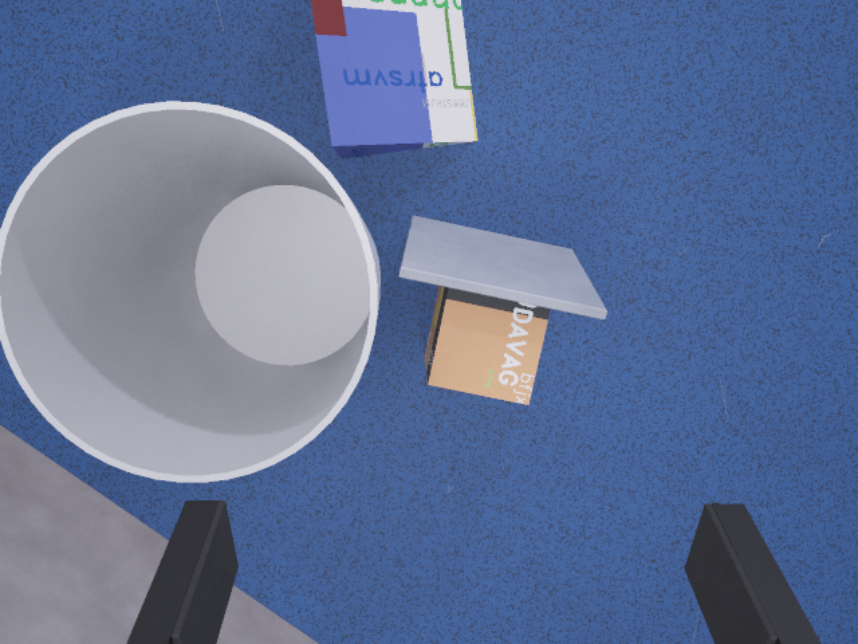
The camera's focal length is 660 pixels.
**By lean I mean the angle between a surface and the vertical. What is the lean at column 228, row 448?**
Approx. 2 deg.

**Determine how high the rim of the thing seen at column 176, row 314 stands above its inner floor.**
Approx. 5.7 inches.

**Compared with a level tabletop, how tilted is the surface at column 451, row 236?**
Approx. 73 deg.

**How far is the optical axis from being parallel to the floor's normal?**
Approx. 6 deg.

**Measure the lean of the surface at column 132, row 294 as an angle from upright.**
Approx. 2 deg.

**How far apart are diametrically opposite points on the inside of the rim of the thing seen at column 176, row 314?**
Approx. 3.9 inches.

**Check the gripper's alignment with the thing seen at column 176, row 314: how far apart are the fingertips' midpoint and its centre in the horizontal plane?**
Approx. 3.4 inches.

